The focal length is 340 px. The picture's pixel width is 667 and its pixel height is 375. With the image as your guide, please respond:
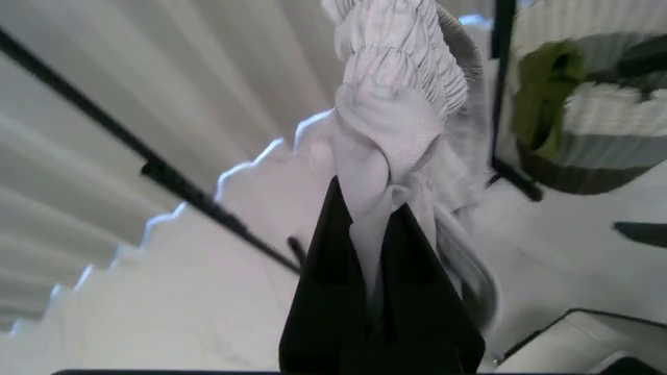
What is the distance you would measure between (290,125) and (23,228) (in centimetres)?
101.6

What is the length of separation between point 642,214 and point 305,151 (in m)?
1.11

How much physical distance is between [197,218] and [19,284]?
0.72 metres

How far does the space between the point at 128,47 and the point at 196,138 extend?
39.7cm

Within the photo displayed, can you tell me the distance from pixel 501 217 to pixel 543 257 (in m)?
0.16

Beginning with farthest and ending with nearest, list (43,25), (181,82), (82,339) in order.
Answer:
(82,339)
(181,82)
(43,25)

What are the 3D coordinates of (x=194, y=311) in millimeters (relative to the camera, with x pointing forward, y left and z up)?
(1221, 491, -443)

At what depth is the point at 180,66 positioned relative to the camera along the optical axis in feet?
3.54

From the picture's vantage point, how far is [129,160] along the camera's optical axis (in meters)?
1.22

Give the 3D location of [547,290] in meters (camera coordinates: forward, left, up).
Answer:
(0.911, -0.588, -0.273)

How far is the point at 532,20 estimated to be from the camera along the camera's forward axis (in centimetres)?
85.8

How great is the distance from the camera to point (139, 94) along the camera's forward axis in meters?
1.08

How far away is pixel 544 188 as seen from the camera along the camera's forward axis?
3.416 ft

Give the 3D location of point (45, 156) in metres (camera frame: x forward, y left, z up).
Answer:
(1.063, 0.900, 0.103)

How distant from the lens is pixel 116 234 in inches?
53.57

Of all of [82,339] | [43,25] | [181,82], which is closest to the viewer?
[43,25]

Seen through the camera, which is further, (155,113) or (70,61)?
(155,113)

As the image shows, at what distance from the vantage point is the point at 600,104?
0.69m

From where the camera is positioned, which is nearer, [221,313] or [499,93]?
[499,93]

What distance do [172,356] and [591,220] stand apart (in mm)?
1395

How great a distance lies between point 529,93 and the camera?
719 mm

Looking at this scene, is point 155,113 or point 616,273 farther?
point 155,113

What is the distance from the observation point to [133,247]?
1429 mm
